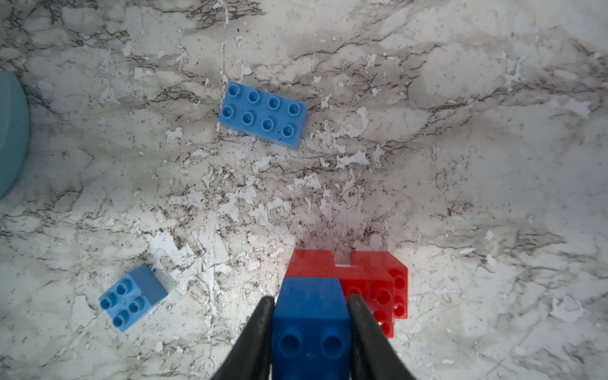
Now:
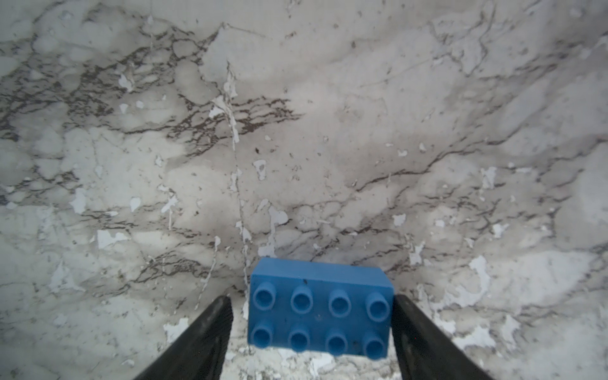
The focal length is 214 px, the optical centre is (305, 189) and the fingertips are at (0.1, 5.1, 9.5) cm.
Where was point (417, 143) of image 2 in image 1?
[331, 35]
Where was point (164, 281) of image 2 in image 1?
[170, 103]
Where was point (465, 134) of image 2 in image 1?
[359, 33]
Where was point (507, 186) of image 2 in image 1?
[381, 66]
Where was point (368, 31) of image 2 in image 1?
out of view
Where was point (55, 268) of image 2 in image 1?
[105, 87]
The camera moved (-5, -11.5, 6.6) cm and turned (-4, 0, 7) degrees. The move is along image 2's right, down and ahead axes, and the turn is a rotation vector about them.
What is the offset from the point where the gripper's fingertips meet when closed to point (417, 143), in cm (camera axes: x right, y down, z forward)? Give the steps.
Same point in image 1: (331, 35)
Lens distortion: small, but non-square pixels can throw off triangulation
Depth ≈ 10.7 cm
Right of the camera ≈ 5.6 cm
Down from the camera ≈ -2.1 cm
Offset = (right, down, depth) − fingertips = (5.6, -2.1, 10.7) − (0.1, 5.1, 9.5) = (5.5, -7.2, 1.2) cm
Between the fingers? no
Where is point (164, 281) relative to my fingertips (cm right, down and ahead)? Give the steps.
Same point in image 1: (170, 103)
Lens distortion: small, but non-square pixels can throw off triangulation
Depth ≈ 11.6 cm
Right of the camera ≈ -7.7 cm
Down from the camera ≈ 4.7 cm
Offset = (right, down, depth) − fingertips = (-7.7, 4.7, 11.6) − (0.1, 5.1, 9.5) = (-7.8, -0.4, 2.1) cm
Between the fingers? no
